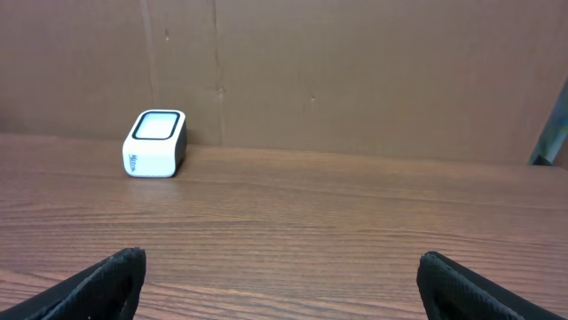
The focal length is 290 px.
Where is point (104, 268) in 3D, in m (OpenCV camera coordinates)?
(-0.047, 0.029, 0.076)

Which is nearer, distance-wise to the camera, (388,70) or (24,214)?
(24,214)

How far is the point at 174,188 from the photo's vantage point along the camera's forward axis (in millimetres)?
477

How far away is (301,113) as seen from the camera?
1.974ft

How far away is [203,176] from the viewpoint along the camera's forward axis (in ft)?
1.697

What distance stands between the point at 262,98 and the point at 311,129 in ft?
0.405

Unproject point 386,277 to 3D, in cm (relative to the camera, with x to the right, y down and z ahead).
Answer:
(11.9, 13.5, 32.5)

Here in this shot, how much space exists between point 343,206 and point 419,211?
0.119m

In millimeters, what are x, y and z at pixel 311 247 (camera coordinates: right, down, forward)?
(39, 112, 364)

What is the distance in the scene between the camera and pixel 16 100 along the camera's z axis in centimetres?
65.8

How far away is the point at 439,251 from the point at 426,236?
0.029 m

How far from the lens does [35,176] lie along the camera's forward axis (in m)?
0.498

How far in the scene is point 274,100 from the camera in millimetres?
596

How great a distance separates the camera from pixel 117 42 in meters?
0.575

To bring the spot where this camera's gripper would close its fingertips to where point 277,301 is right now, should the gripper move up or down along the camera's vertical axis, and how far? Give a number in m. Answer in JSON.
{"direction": "down", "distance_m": 0.110}

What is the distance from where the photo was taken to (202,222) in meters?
0.402

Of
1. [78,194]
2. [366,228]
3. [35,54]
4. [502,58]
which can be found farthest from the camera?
[35,54]

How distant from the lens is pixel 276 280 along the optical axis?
12.43 inches

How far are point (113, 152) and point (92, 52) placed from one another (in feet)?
0.688

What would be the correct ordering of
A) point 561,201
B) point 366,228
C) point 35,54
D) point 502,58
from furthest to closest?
1. point 35,54
2. point 502,58
3. point 561,201
4. point 366,228

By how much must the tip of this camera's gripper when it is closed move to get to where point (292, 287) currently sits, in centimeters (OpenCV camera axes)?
(1.2, 10.3, 21.3)

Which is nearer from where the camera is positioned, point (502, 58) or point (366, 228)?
point (366, 228)

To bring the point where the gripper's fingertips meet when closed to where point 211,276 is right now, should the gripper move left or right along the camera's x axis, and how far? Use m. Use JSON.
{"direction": "left", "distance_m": 0.077}

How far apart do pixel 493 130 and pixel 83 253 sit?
730 mm

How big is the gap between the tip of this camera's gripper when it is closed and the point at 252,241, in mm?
288

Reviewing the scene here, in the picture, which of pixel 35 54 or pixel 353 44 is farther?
pixel 35 54

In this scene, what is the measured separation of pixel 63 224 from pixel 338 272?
36.8 centimetres
